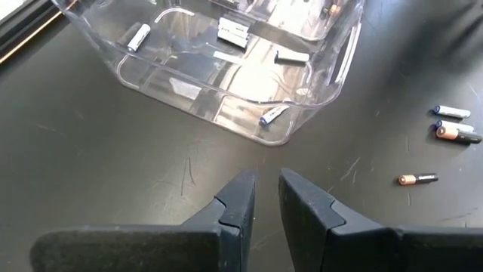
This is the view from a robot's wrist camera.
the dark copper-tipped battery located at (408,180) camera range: 10.4 inches
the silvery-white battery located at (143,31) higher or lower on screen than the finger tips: Higher
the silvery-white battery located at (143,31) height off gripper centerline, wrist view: Up: 3.1 inches
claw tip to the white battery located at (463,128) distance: 12.5 inches
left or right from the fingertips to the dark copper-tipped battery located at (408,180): Right
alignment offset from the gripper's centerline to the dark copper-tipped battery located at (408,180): Right: 6.7 inches; down: 3.0 inches
